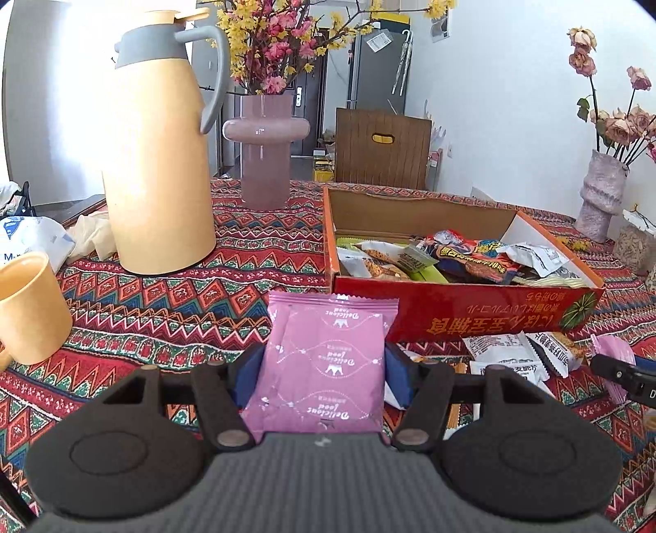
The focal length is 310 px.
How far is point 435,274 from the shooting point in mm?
322

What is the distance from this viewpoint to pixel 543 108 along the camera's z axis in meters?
0.881

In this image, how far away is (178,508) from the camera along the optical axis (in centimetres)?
3.6

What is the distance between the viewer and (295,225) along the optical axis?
462 millimetres

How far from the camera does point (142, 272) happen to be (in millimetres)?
321

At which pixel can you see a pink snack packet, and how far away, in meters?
(328, 361), 0.130 meters

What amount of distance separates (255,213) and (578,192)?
3.486ft

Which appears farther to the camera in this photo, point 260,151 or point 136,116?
point 260,151

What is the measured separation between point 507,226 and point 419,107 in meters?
2.397

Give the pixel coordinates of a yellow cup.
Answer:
(29,308)

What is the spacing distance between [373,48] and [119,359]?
3.209 metres

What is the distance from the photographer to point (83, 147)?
216.6 centimetres

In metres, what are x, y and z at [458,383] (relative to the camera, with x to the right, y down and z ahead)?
(0.045, 0.037, 0.090)

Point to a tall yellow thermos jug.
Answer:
(160,163)

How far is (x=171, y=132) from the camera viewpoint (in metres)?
0.264

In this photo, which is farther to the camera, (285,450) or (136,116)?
(136,116)

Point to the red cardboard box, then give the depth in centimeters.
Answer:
[471,315], 24.7 centimeters

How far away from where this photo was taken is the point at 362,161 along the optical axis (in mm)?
1177

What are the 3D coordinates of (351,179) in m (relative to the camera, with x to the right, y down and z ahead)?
(0.114, -0.385, 1.214)

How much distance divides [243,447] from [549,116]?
1391 mm

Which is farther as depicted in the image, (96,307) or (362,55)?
(362,55)
